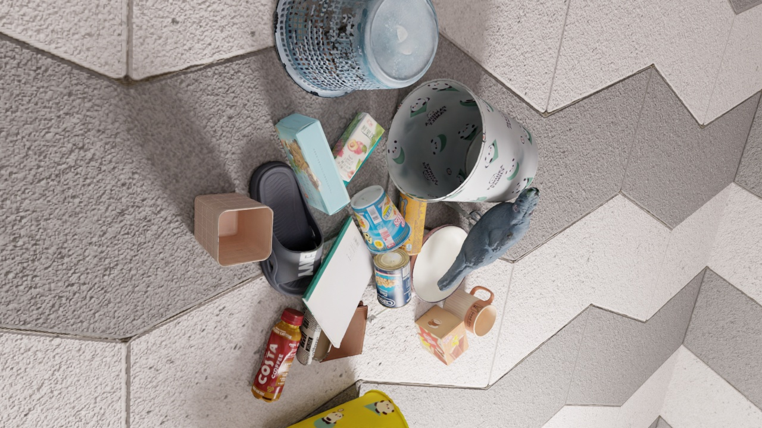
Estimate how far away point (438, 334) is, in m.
1.274
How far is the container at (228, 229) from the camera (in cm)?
86.3
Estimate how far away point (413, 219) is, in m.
1.124
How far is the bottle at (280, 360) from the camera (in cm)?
103.7
